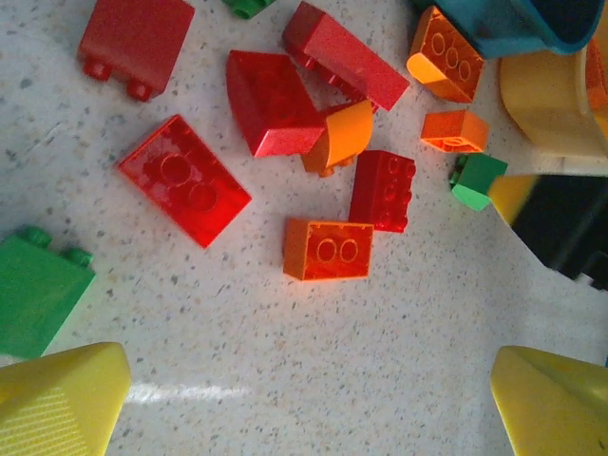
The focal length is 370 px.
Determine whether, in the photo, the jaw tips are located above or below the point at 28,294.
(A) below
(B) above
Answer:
A
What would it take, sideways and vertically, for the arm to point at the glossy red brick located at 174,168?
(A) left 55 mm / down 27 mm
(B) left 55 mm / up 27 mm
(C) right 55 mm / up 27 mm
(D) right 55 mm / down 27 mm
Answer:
B
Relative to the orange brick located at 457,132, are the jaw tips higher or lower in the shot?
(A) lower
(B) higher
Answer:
A
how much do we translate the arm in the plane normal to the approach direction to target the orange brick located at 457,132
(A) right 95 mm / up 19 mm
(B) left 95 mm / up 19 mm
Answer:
A
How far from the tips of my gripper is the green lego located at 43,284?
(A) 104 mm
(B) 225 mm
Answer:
A
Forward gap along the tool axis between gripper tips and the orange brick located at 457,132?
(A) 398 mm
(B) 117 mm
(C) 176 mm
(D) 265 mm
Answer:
C
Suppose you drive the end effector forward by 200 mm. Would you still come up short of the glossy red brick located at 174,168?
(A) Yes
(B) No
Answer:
B
